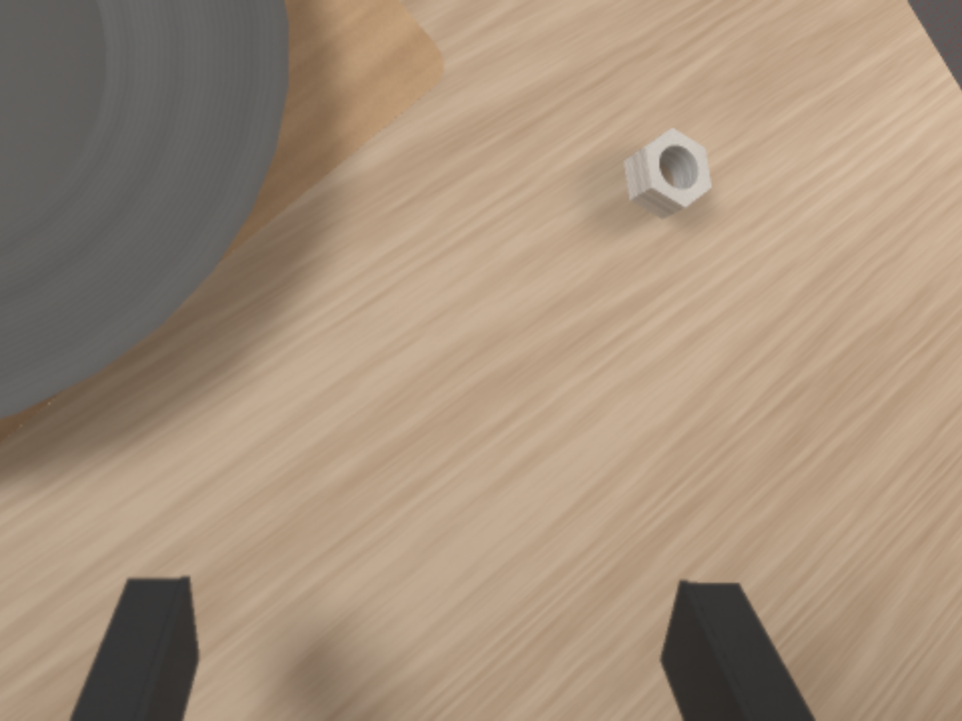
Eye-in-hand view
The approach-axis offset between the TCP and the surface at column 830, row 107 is 154 millimetres.
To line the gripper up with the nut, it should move 73 millimetres right and 48 millimetres up.
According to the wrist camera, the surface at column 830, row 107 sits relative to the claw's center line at 57 millimetres up.
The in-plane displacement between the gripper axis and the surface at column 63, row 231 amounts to 73 millimetres left and 49 millimetres up.
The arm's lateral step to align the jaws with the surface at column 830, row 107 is 130 millimetres right.
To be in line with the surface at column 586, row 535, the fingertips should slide 41 millimetres right.
